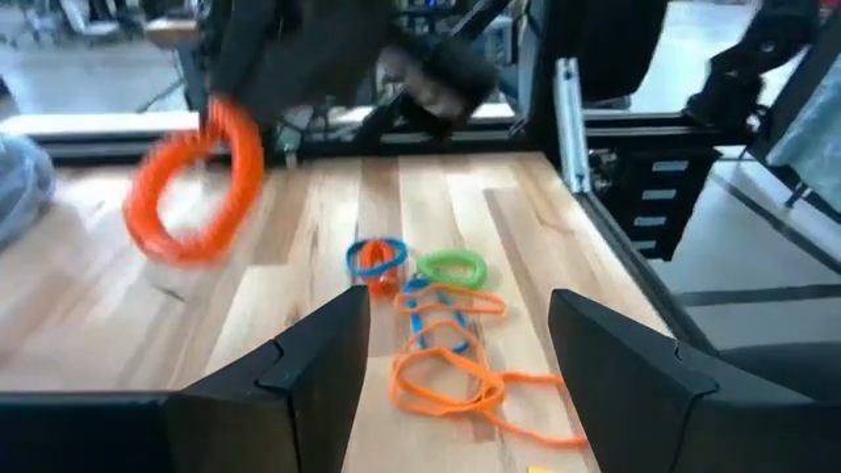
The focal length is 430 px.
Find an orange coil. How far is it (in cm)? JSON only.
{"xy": [200, 248], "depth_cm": 13.6}
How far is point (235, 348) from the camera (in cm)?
28.6
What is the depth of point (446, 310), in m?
0.31
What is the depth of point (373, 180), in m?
0.48
